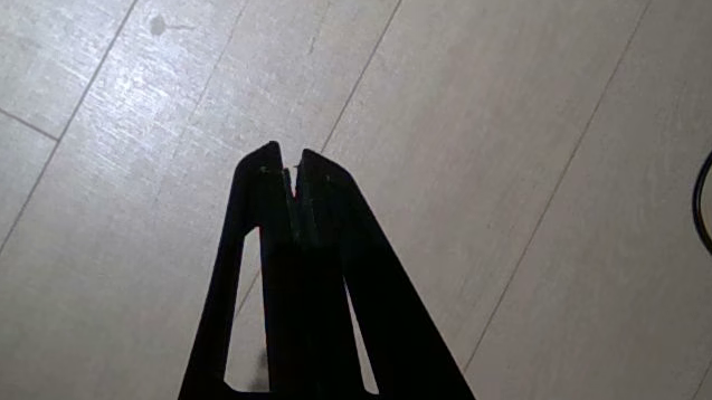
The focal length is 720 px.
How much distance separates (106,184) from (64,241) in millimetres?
59

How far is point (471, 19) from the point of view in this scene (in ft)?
2.151

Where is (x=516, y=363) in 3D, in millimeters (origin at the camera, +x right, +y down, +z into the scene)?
(138, 143, 666)

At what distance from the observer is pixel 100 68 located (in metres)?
0.575

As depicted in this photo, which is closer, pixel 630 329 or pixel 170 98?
pixel 170 98

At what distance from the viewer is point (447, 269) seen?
65.1cm

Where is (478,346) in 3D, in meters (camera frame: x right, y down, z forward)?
(0.104, 0.128, 0.657)

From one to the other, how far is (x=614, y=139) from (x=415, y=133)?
0.181m

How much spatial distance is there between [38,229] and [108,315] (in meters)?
0.092

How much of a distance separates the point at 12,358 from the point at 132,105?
0.760 feet

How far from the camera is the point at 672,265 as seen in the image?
0.701m

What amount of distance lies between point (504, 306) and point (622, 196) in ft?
0.477

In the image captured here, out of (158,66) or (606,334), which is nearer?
(158,66)

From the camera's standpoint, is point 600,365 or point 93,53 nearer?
point 93,53

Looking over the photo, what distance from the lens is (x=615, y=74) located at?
687 mm

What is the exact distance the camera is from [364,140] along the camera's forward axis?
0.633 metres

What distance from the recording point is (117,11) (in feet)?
1.898

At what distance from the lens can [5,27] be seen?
55.6 centimetres

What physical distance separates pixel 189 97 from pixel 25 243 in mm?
182

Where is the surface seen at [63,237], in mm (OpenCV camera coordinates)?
(-241, 31, 569)

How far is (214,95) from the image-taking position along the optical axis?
59.9 cm
